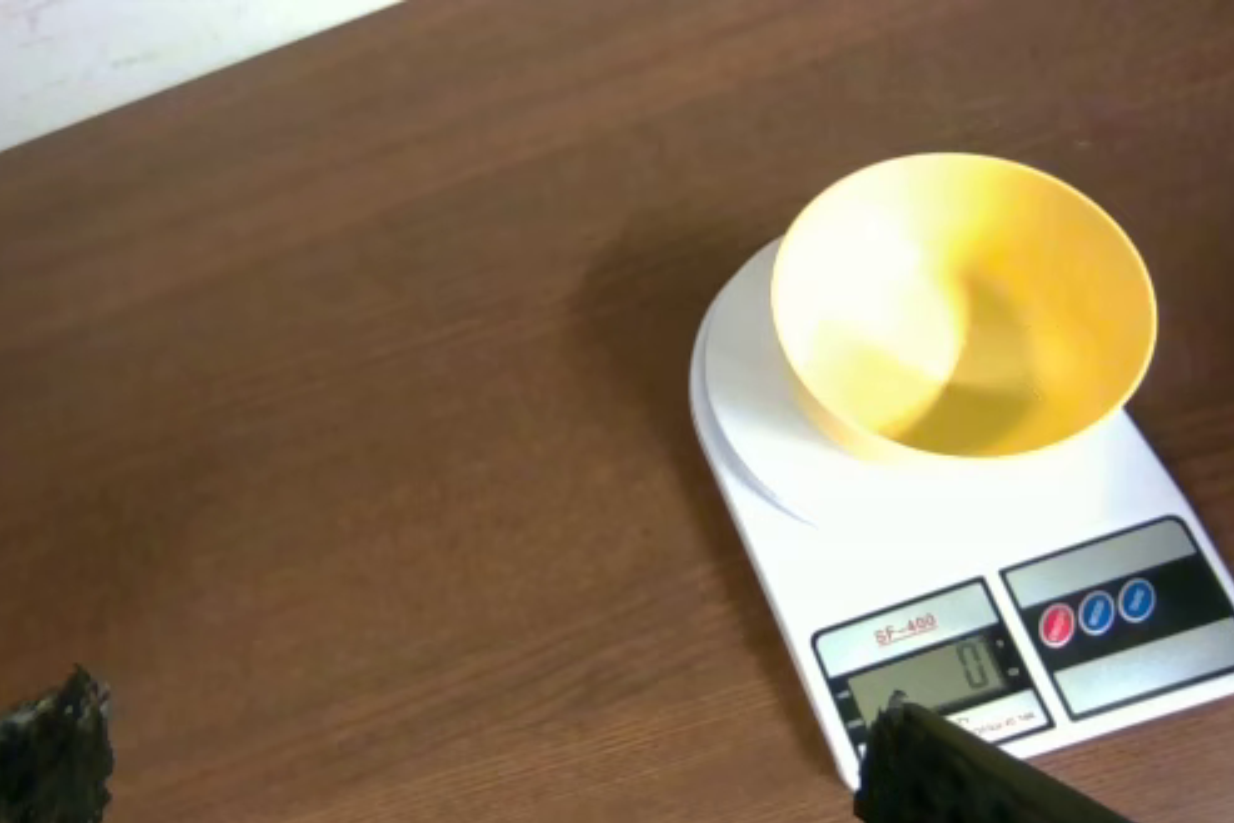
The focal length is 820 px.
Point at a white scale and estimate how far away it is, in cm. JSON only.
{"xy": [1007, 589], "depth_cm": 29.6}
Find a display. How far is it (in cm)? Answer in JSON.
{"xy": [952, 674], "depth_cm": 29.2}
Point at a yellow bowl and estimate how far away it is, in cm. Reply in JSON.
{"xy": [962, 296], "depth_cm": 31.7}
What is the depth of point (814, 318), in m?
0.316
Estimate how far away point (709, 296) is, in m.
0.386
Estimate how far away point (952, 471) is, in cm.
26.4
